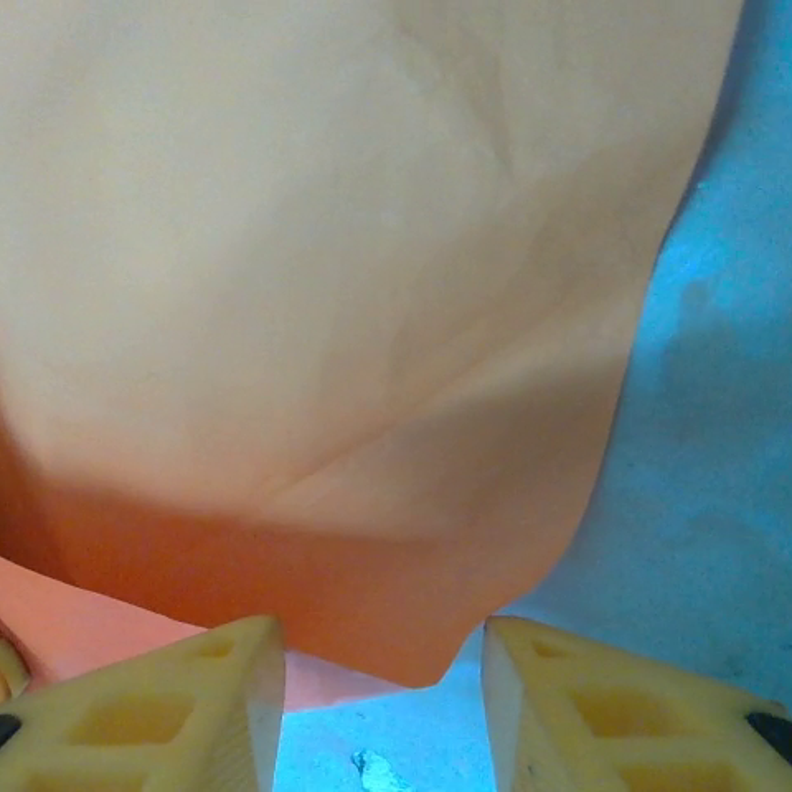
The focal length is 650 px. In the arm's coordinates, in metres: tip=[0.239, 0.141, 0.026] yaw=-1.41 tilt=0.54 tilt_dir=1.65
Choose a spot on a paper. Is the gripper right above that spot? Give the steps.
Paper: pixel (245, 301)
Going straight down, the gripper lands at: (436, 582)
Offset right in the image ≈ -0.037 m
Offset up in the image ≈ 0.042 m
Image right, in the arm's axes = (cos(yaw), sin(yaw)) = (cos(-1.41), sin(-1.41)) = (0.160, -0.987)
Image up, in the arm's axes = (-sin(yaw), cos(yaw)) = (0.987, 0.160)
Move = offset right × image right + offset up × image up = -0.037 × (0.160, -0.987) + 0.042 × (0.987, 0.160) = (0.036, 0.043) m
Target = tip + move = (0.239, 0.141) + (0.036, 0.043) = (0.275, 0.184) m
Distance to move = √(0.036² + 0.043²) = 0.056 m
Lined up (within 0.02 m)? 0.056 ≥ 0.02, so no
